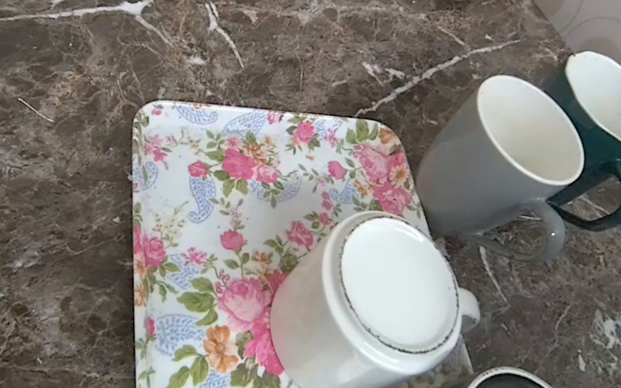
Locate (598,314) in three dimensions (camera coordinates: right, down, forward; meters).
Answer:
(0.228, 0.090, 0.447)

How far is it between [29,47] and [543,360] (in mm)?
428

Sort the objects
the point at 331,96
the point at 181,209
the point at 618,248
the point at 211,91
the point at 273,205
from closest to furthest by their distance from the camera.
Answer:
1. the point at 181,209
2. the point at 273,205
3. the point at 211,91
4. the point at 331,96
5. the point at 618,248

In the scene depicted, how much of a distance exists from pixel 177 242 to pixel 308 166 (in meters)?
0.120

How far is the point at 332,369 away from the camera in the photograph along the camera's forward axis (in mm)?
280

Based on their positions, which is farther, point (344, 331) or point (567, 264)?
point (567, 264)

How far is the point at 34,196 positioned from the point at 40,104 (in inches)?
2.63

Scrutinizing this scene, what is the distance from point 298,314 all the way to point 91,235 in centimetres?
13.4

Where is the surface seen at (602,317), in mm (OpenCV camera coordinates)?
(231, 92, 447)

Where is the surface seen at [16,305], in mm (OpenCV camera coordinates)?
(-162, 57, 272)

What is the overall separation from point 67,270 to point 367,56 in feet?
1.049

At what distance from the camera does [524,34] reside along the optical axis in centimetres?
61.5

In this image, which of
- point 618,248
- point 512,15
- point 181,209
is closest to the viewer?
point 181,209

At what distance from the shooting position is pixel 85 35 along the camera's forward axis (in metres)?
0.374

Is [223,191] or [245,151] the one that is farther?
[245,151]

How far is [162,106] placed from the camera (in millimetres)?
353

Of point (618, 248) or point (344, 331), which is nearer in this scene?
point (344, 331)

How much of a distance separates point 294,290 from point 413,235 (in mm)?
71

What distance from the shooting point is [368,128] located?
42.6 cm

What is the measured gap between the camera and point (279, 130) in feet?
1.306

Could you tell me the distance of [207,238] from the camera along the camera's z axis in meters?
0.334

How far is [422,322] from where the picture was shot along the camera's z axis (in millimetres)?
270

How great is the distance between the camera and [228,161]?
36.9 cm
